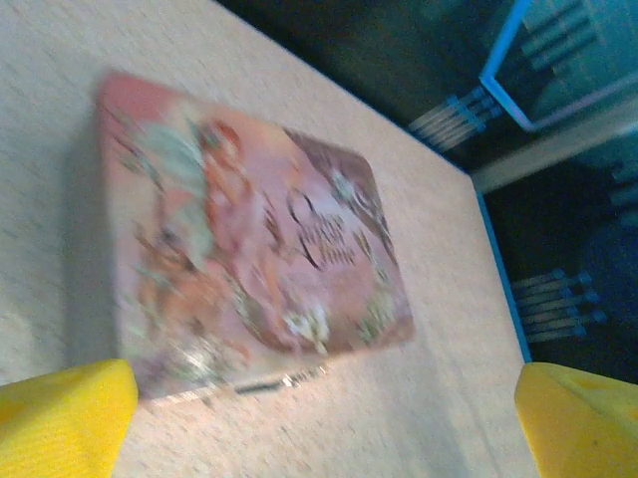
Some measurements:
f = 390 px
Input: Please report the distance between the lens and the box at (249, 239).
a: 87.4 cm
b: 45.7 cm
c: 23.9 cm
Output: c: 23.9 cm
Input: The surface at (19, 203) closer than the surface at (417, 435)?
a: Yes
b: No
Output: a: Yes
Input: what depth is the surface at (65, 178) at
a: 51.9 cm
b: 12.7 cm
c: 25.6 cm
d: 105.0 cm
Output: c: 25.6 cm
